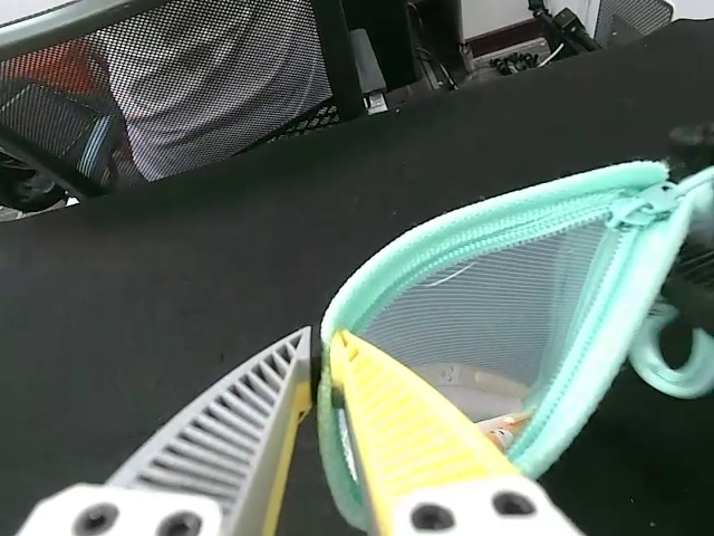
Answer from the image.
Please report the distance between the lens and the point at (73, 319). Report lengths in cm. That's 40.5 cm.
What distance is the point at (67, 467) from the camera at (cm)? It's about 34.9 cm away.
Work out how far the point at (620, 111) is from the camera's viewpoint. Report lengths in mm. About 383 mm from the camera.
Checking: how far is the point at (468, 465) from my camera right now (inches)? That's 3.3 in.
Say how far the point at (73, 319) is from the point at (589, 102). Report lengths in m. Approximately 0.438 m.
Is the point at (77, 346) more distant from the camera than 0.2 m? Yes
